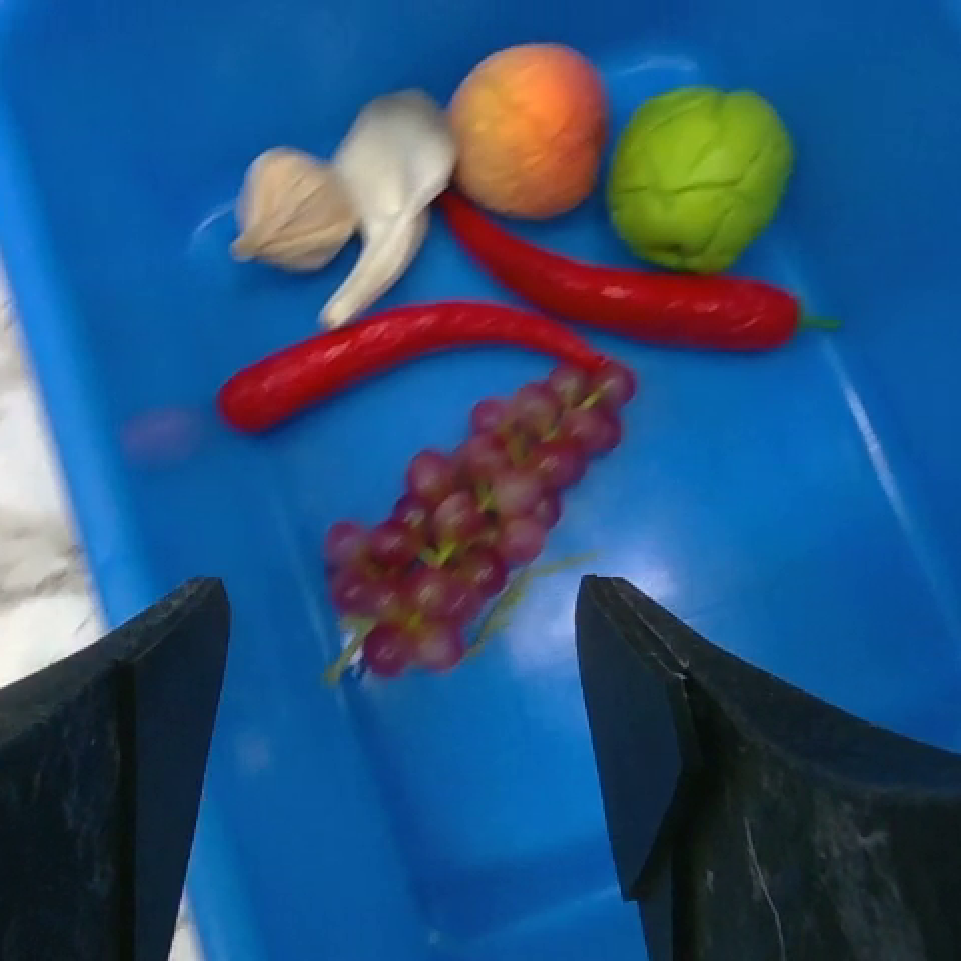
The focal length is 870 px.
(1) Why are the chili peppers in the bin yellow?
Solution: The chili peppers aren't yellow; they are red.
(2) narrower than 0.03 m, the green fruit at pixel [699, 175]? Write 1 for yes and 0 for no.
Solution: 0
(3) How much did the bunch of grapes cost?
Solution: I can't tell what the grapes cost from a photo.
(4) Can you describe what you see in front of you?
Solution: I see a blue bin holding a bunch of purple-red grapes, two red chili peppers, a peach-like fruit, a wrinkled green item and some pale garlic-like pieces, with dark gripper fingers at the bottom of the view.
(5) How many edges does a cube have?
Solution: A cube has 12 edges.
